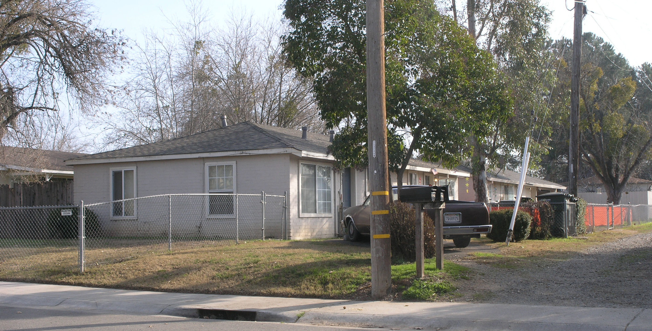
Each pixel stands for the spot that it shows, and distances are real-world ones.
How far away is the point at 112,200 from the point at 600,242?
15.8 meters

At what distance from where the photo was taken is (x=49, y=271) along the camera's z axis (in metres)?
10.9

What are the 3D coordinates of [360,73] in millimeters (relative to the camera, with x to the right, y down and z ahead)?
(791, -2125, 12500)

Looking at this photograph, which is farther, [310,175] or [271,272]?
[310,175]

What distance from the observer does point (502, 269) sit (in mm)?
10078

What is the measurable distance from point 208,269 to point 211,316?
2389 mm

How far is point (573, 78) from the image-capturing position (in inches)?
739

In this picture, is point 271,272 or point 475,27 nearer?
point 271,272

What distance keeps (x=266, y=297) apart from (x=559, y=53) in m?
28.0

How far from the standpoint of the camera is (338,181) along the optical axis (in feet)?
60.6

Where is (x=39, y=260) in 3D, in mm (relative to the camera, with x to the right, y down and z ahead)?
(-6387, 2122, 11992)

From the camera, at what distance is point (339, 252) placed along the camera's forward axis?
11.8 meters

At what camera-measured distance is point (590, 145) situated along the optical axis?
1496 inches

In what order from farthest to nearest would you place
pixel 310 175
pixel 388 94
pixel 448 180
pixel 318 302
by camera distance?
pixel 448 180
pixel 310 175
pixel 388 94
pixel 318 302

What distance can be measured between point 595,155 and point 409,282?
34416mm

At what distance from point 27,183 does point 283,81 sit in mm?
14931

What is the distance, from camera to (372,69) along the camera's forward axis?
8.39 m

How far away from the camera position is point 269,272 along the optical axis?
9727mm

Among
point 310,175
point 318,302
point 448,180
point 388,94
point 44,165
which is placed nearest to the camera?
point 318,302

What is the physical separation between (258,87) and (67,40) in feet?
44.9

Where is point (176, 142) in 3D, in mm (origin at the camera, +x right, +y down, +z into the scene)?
(-5321, -812, 19109)

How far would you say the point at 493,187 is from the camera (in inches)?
1348

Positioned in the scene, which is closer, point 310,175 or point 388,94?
point 388,94
